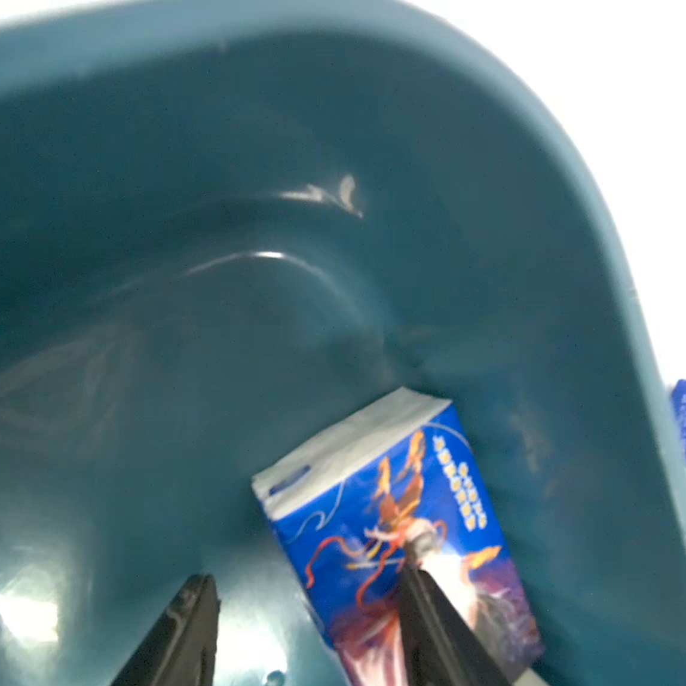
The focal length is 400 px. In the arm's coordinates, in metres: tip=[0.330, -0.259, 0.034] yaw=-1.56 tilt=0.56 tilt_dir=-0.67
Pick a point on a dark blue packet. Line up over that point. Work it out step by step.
Dark blue packet: pixel (355, 496)
Going straight down, the gripper lands at: (297, 587)
Gap right in the image ≈ 0.010 m
Gap up in the image ≈ 0.022 m
Image right, in the arm's axes = (cos(yaw), sin(yaw)) = (cos(-1.56), sin(-1.56)) = (0.011, -1.000)
Image up, in the arm's axes = (-sin(yaw), cos(yaw)) = (1.000, 0.011)
Move = gap right × image right + gap up × image up = 0.010 × (0.011, -1.000) + 0.022 × (1.000, 0.011) = (0.022, -0.010) m
Target = tip + move = (0.330, -0.259) + (0.022, -0.010) = (0.352, -0.269) m
Length of the move = √(0.022² + (-0.010)²) = 0.024 m
Already lined up (within 0.02 m)? 0.024 ≥ 0.02, so no
